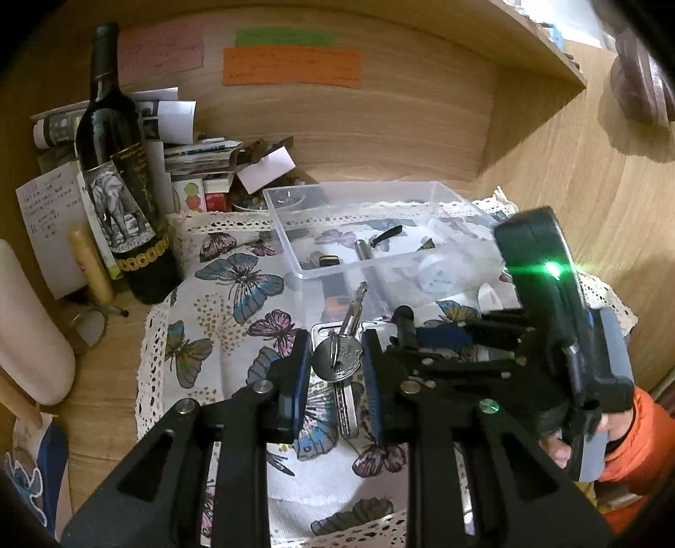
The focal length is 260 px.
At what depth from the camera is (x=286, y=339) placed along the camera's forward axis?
0.698 feet

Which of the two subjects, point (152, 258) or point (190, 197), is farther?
point (190, 197)

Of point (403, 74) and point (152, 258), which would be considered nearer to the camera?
point (152, 258)

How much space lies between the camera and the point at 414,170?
46.2 centimetres

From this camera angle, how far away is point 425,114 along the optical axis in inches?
15.37

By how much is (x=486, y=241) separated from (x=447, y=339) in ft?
0.36

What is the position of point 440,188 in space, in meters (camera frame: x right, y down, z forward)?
(0.154, -0.125, 0.351)

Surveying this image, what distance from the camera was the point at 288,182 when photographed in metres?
0.36

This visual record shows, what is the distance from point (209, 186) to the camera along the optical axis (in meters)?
0.26

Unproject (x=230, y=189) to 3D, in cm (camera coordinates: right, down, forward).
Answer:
(-13.2, -10.3, 29.1)

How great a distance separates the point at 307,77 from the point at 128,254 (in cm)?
33.1

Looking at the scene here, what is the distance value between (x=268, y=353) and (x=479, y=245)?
0.22m

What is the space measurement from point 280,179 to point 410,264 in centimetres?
23.9

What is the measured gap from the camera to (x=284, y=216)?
31.9 cm

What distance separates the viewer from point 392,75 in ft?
1.08

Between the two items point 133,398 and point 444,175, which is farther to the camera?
point 444,175

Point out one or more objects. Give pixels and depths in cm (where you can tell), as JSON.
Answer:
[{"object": "butterfly cloth", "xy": [228, 303], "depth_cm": 23.4}, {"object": "wine bottle", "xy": [122, 168]}, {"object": "box", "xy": [321, 269], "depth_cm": 17.2}]

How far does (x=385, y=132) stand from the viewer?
0.40 m
